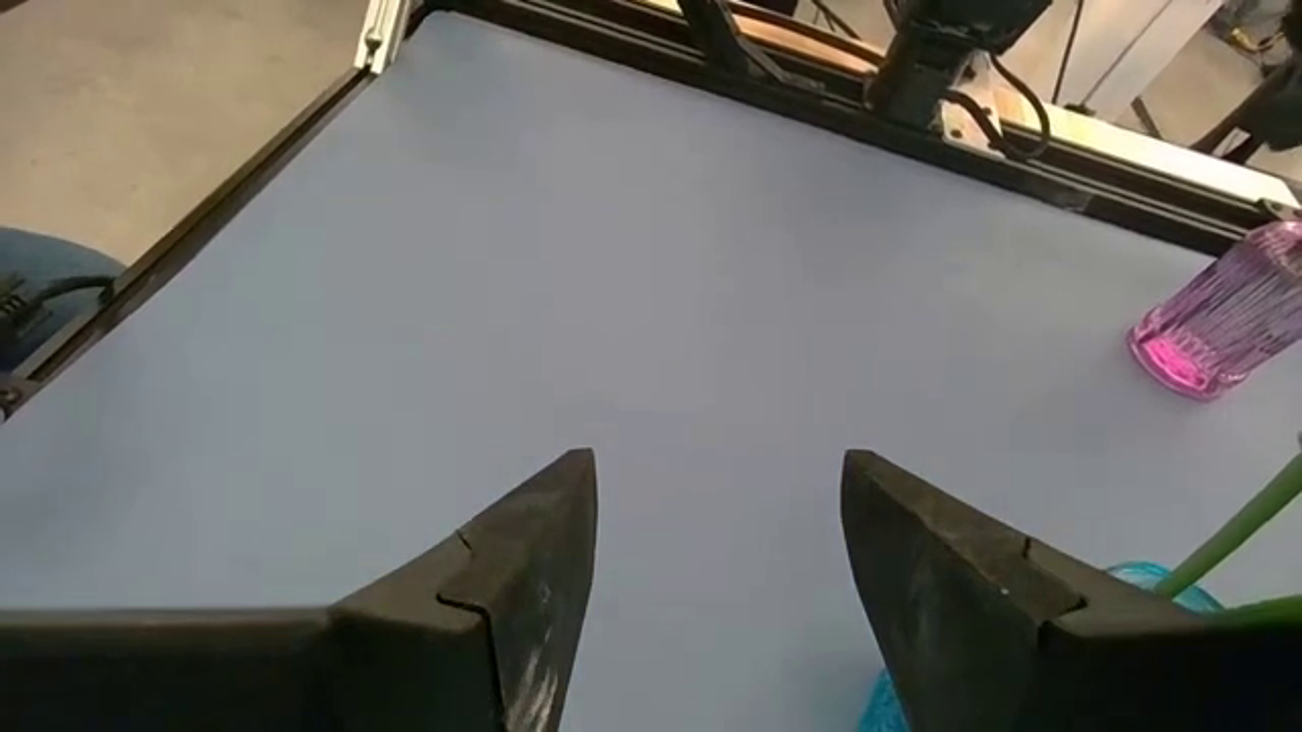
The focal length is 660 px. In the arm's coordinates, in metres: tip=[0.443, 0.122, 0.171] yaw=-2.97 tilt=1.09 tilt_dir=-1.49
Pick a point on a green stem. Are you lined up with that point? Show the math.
Green stem: at (1201, 562)
Where the gripper would land if lowered straight down: (601, 726)
Gap right in the picture ≈ 0.126 m
Gap up in the picture ≈ 0.010 m
Picture right, in the arm's axes = (cos(yaw), sin(yaw)) = (cos(-2.97), sin(-2.97)) = (-0.985, -0.171)
Picture up, in the arm's axes = (-sin(yaw), cos(yaw)) = (0.171, -0.985)
Move = gap right × picture right + gap up × picture up = 0.126 × (-0.985, -0.171) + 0.010 × (0.171, -0.985) = (-0.122, -0.031) m
Target = tip + move = (0.443, 0.122) + (-0.122, -0.031) = (0.321, 0.091) m
Distance to move = √((-0.122)² + (-0.031)²) = 0.126 m
Lined up (within 0.02 m)? 0.126 ≥ 0.02, so no
